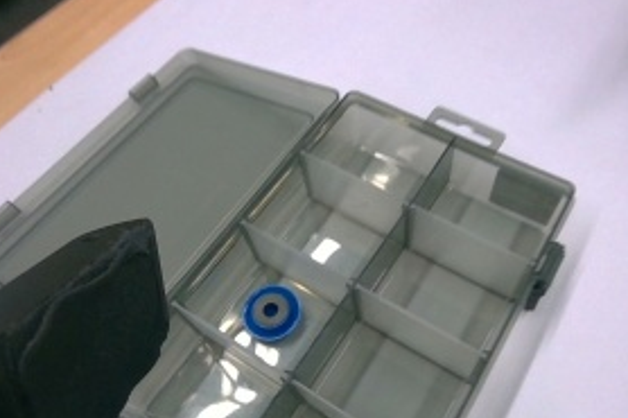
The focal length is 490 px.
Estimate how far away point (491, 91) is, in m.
0.321
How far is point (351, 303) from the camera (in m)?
0.224
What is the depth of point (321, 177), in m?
0.260
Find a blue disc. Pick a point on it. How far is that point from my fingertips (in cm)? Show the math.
Where the fingertips would meet: at (392, 236), depth ≈ 10.8 cm
Blue disc: at (272, 308), depth ≈ 25.0 cm
Ahead = object depth − fingertip depth = 25.0 − 10.8 = 14.2 cm
Right of the fingertips ≈ -5.5 cm
Down from the fingertips ≈ 3.0 cm
Distance = √(ahead² + right² + down²) = √(14.2² + (-5.5)² + 3.0²) = 15.5 cm
